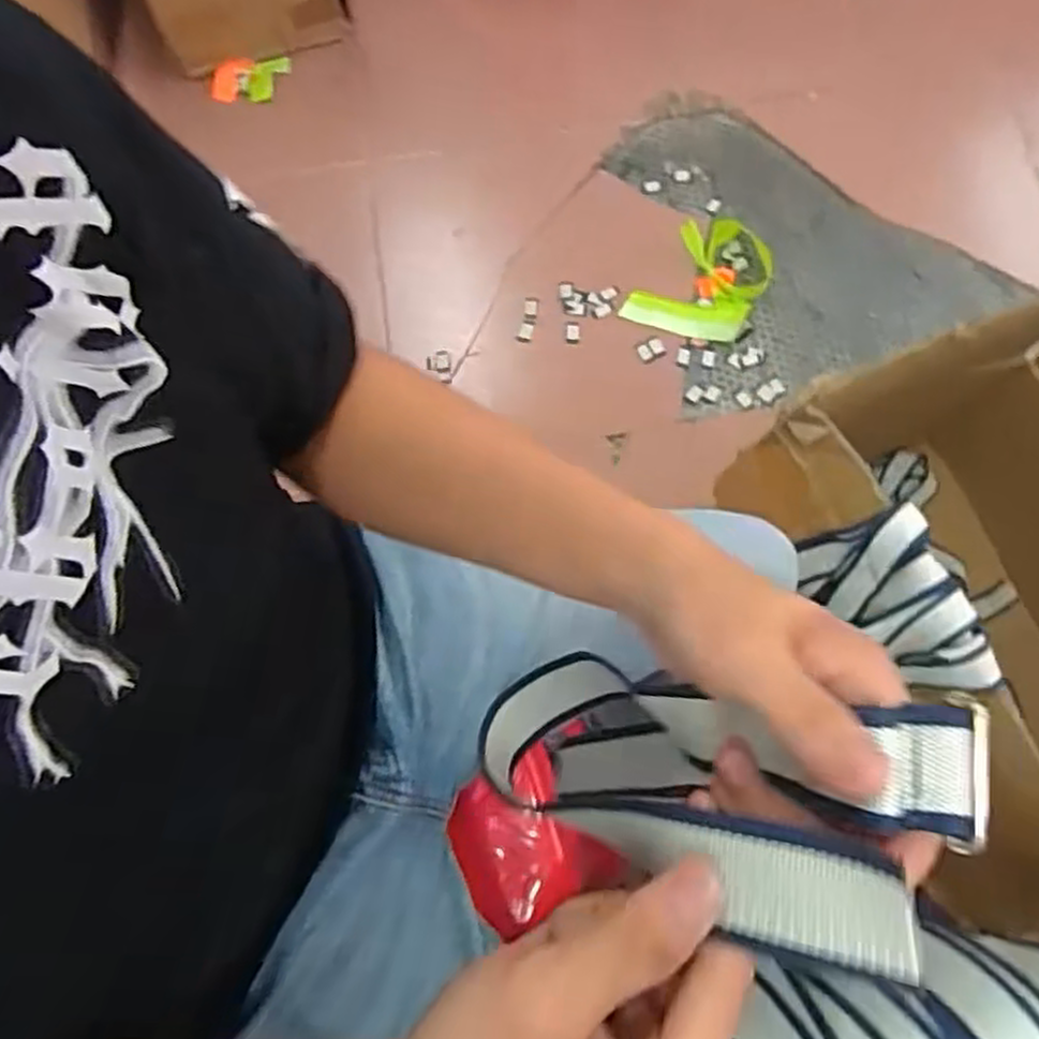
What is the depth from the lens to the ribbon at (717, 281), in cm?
137.6
